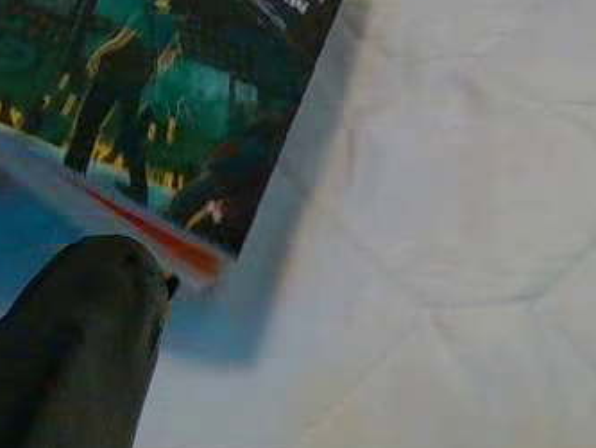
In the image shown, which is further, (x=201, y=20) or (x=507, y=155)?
(x=507, y=155)

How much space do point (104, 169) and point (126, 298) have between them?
10.8cm

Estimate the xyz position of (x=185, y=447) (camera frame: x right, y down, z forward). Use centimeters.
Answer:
(-3.4, 6.6, 22.1)

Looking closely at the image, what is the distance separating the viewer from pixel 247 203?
0.206 m

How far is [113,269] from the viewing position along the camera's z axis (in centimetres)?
8.8

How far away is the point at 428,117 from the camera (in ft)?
0.979

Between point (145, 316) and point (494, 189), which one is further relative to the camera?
point (494, 189)

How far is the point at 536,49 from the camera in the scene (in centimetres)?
32.6

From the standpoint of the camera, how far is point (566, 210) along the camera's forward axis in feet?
0.867

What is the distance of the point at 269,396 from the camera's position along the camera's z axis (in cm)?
22.7

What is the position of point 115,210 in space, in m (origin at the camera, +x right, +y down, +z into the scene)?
(-0.047, -0.003, 0.192)

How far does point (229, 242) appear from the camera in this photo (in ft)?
0.646

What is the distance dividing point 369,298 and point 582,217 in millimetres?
87

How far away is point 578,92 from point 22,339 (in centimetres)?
28.5

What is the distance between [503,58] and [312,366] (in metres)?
0.174

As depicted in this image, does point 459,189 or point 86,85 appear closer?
point 86,85

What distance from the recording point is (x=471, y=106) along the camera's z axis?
0.302 m
